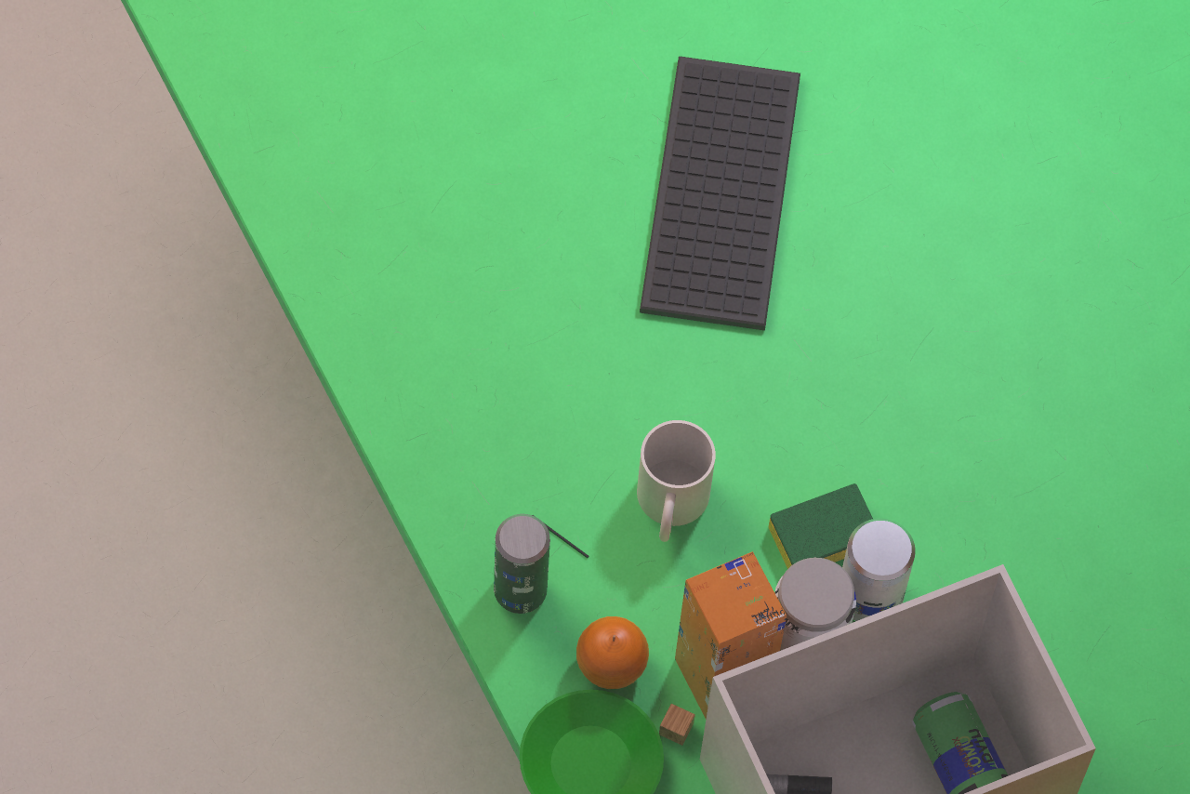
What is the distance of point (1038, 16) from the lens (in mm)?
4480

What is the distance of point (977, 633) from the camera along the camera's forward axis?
409.9 centimetres

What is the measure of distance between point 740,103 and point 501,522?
21.04 inches

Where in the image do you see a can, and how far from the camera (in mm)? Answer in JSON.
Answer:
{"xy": [879, 565], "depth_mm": 4070}

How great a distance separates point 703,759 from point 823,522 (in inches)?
10.84

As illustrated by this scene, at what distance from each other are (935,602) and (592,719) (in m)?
0.377

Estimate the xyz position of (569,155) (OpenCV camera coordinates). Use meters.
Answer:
(-0.027, -0.252, 4.389)

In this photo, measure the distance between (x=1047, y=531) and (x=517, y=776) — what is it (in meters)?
0.831

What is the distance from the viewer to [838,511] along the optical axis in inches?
165.08

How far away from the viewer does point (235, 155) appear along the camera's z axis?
14.356ft

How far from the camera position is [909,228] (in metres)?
4.366

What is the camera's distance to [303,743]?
4.787m

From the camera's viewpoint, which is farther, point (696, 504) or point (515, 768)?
point (515, 768)

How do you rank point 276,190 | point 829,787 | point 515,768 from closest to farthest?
point 829,787
point 276,190
point 515,768

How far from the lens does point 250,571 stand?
4875 mm

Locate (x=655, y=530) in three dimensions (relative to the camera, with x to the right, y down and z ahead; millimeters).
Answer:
(61, 134, 4211)

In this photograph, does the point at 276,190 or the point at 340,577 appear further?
the point at 340,577

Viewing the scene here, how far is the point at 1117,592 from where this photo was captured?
4199 millimetres
